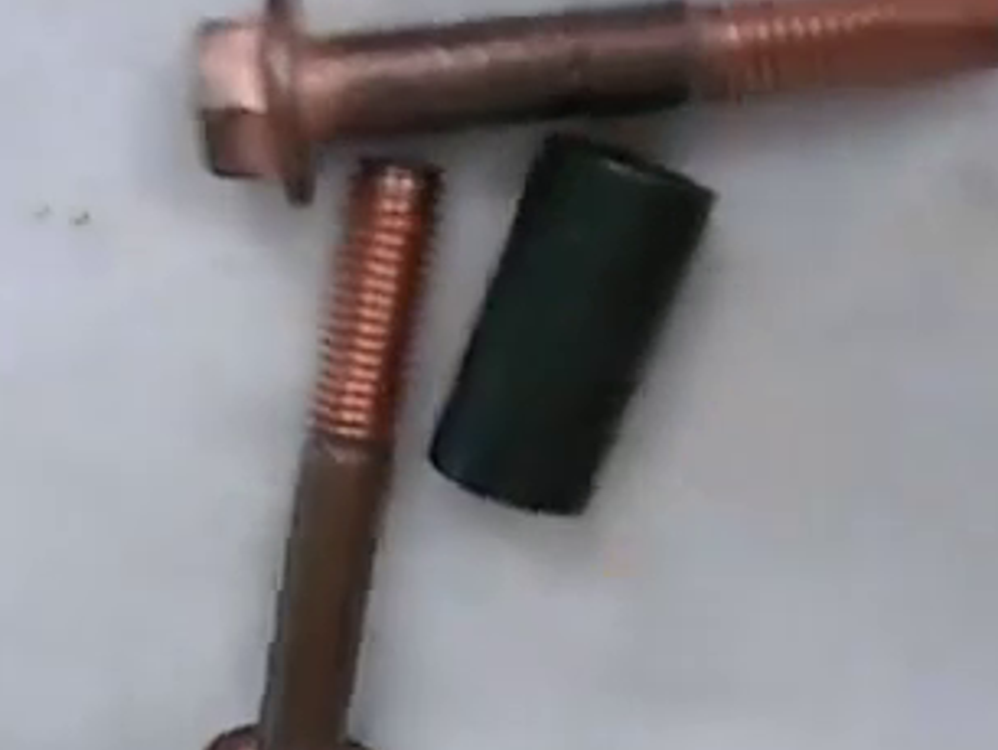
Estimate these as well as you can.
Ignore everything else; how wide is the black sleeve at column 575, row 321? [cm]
2.0 centimeters
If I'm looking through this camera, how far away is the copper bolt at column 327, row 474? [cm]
17.3 centimeters
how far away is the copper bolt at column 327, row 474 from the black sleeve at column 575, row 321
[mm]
35 millimeters
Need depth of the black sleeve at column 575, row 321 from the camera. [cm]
16.1 centimeters
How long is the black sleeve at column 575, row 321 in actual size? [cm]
4.1 centimeters
